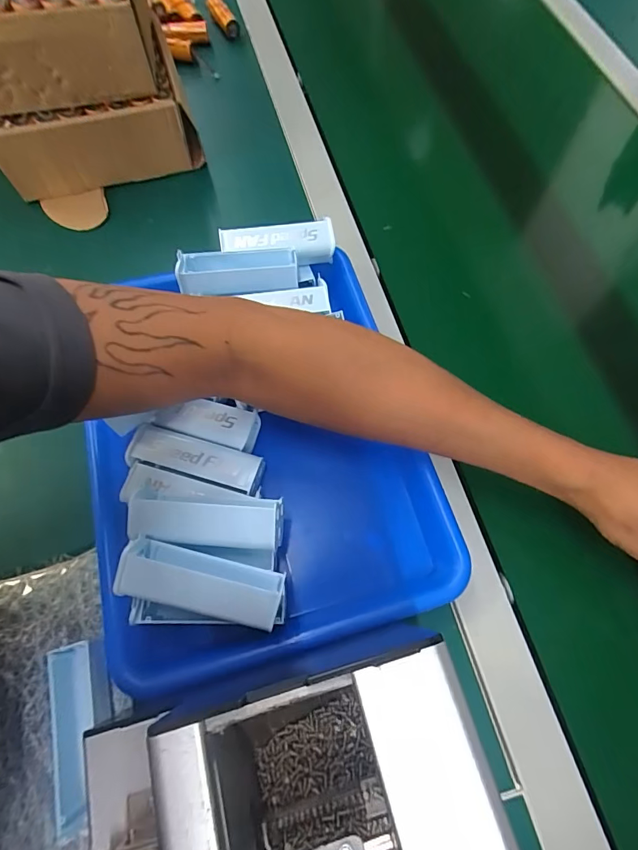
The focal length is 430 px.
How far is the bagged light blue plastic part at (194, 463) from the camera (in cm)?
33.7
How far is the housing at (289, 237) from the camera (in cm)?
39.5
